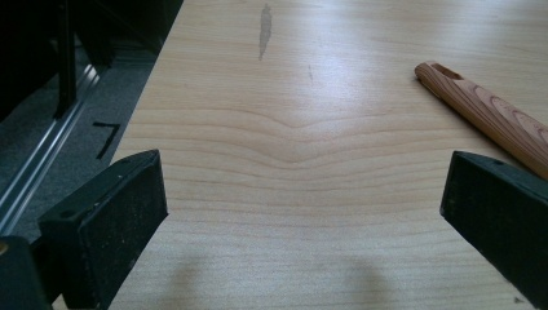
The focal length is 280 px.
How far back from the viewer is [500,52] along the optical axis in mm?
230

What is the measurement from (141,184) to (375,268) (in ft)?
0.307

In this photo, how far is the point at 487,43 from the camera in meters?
0.238

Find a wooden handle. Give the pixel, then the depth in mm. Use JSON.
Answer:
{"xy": [491, 116], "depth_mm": 157}

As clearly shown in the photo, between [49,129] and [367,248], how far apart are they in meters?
1.300

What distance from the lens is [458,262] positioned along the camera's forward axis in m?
0.116

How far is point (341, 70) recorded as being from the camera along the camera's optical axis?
19.9cm

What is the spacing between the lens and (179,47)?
0.208m

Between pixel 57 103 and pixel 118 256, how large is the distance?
4.567 ft

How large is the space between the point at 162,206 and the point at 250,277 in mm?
45

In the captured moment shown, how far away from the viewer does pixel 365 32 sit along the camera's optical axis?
9.32 inches

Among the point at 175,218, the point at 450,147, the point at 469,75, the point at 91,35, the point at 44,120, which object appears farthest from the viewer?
the point at 91,35

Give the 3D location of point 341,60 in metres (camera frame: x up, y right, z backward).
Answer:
(0.071, 0.050, -0.208)

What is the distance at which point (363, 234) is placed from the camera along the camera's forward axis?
0.401 ft

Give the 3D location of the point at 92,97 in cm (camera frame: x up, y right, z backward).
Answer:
(24.5, -77.2, -118.3)

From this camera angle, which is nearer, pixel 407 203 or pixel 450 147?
pixel 407 203

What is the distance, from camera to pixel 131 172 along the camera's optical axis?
73mm

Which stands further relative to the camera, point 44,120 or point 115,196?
point 44,120
